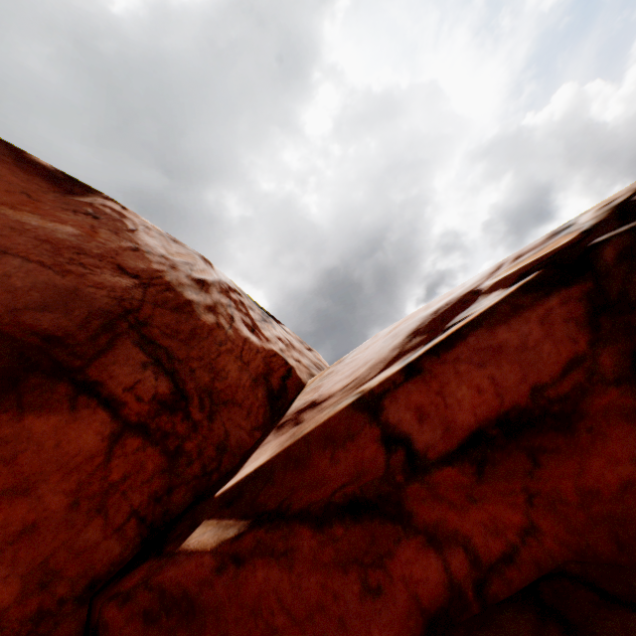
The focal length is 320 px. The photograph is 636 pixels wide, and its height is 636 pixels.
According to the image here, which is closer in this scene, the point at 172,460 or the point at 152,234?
the point at 172,460

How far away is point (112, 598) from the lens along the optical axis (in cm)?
345

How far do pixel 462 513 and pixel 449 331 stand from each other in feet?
6.74

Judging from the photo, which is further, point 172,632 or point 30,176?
point 30,176

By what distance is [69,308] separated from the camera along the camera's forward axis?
4.72 metres

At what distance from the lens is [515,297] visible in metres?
3.86

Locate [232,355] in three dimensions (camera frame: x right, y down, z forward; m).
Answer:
(-1.84, 0.80, 6.80)

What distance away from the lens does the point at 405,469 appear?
3326 millimetres

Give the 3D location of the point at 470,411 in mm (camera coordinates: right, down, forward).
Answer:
(1626, 1001, 3389)

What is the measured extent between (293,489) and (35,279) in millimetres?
4865

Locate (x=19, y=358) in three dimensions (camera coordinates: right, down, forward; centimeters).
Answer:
(-387, 52, 412)

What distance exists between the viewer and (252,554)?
3.30 meters

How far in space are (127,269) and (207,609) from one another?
525 centimetres

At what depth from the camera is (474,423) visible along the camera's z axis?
331 cm

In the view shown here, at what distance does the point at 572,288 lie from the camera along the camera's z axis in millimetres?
3572

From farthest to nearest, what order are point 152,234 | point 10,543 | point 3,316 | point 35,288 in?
1. point 152,234
2. point 35,288
3. point 3,316
4. point 10,543

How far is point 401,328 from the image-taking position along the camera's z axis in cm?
648

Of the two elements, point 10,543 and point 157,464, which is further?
point 157,464

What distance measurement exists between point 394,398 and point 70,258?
5.67 m

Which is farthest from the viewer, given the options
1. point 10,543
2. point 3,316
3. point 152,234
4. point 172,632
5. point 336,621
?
point 152,234

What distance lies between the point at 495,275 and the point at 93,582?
23.3 feet

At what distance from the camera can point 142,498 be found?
15.2 feet

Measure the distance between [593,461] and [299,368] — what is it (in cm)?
611
